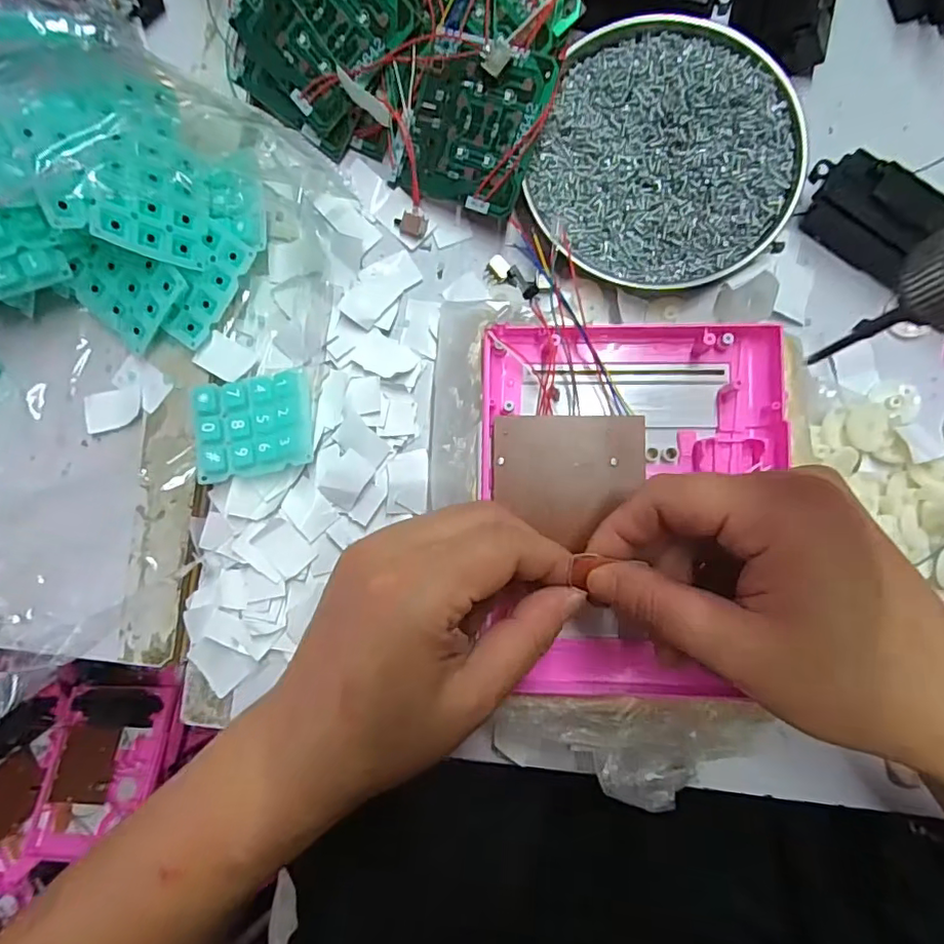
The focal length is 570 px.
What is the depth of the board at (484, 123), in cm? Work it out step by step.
Endpoints: (536, 51), (488, 215)
Actual span ≈ 8.4 cm
Span in the image = √((536 − 488)² + (215 − 51)²) = 171 px
Depth = focal length × actual span / span in the image = 570 × 8.4 / 171 = 28.0 cm
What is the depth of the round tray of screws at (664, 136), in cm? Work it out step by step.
Endpoints: (526, 165), (808, 163)
Actual span ≈ 14.2 cm
Span in the image = √((808 − 526)² + (165 − 163)²) = 282 px
Depth = focal length × actual span / span in the image = 570 × 14.2 / 282 = 28.7 cm
